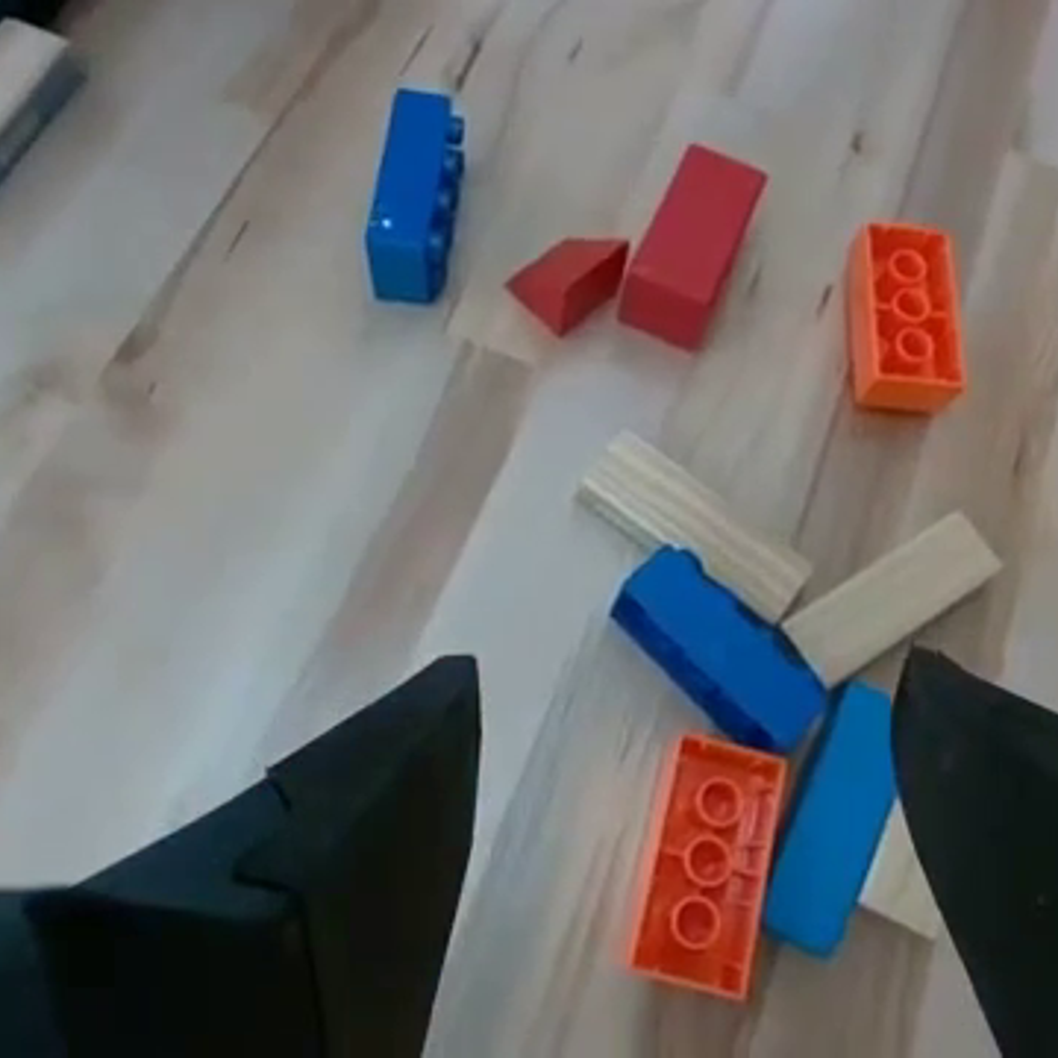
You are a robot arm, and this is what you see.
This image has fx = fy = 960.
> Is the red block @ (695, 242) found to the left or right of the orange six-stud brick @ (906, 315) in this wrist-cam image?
left
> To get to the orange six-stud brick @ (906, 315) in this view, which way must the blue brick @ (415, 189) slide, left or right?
right
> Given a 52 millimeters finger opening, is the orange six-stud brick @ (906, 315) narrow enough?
yep
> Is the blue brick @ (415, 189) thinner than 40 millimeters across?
yep
